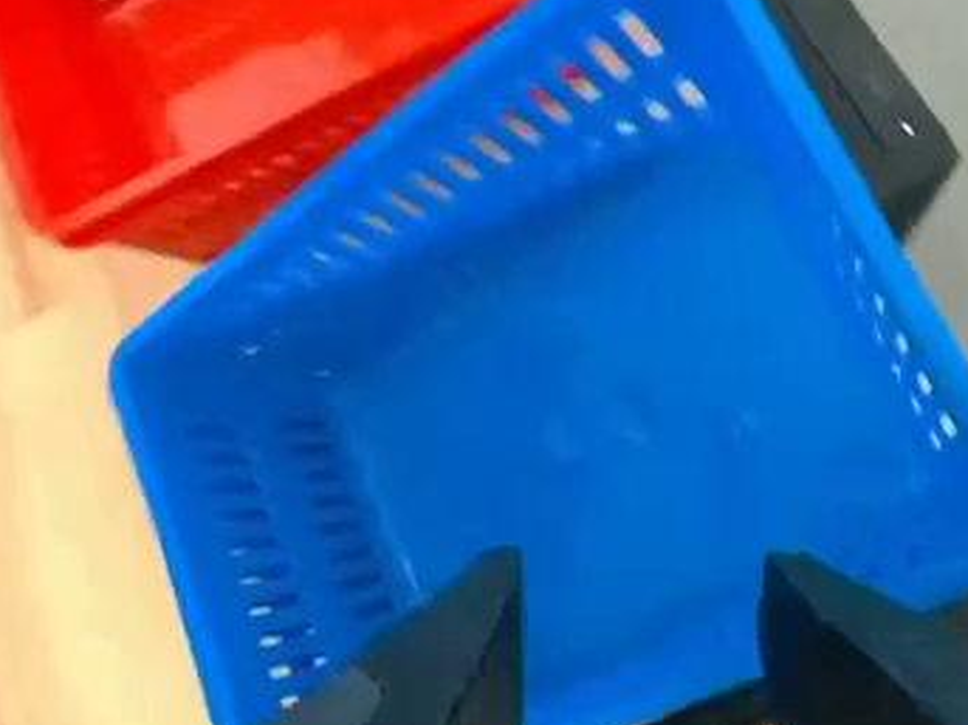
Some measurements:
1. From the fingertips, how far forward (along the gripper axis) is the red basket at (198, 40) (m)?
Estimated 0.205m.
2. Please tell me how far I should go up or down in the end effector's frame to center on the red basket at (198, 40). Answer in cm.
Go 6.9cm up.
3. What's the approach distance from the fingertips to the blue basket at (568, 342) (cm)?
11.1cm in the pointing direction.
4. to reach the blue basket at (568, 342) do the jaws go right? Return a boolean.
false
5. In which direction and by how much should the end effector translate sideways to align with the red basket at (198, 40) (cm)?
About 12.4cm left, I think.
